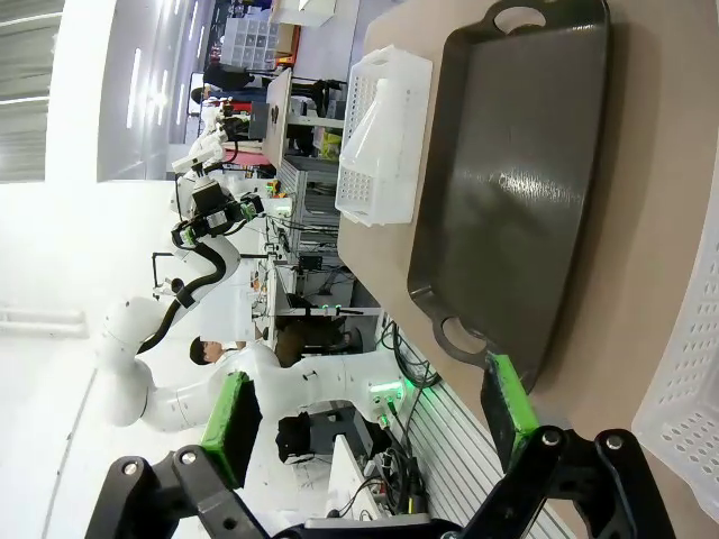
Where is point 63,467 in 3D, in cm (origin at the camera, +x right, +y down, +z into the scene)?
(-230.6, 145.3, 230.6)

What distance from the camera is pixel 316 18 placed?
15.898 ft

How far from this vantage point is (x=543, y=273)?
1.214ft

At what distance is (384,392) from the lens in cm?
92.7

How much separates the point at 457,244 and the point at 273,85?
104.86 inches

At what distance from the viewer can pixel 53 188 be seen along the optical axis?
3.494 meters

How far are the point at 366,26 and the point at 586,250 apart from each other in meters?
3.978

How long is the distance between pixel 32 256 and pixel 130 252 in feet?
4.183

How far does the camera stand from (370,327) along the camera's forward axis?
10.437 feet

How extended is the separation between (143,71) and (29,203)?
95.86 inches

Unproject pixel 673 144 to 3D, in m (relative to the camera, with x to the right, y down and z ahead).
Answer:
(0.233, -0.101, 0.227)

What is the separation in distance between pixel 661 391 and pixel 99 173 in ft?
16.603

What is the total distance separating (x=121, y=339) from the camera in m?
0.755

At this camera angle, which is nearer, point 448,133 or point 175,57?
point 448,133

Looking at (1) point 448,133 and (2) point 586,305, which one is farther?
(1) point 448,133

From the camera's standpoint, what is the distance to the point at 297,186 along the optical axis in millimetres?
2319

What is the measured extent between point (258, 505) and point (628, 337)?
308.1 centimetres

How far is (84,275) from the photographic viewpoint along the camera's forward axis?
148.26 inches

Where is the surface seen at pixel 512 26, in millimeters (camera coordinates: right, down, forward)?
(173, -289, 378)

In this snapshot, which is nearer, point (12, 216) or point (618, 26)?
point (618, 26)

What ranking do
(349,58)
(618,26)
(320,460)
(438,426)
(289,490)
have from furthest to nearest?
(349,58) > (320,460) > (289,490) > (438,426) > (618,26)

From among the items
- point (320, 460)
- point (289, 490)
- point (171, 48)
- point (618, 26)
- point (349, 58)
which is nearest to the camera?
point (618, 26)

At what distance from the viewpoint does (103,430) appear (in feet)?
9.089
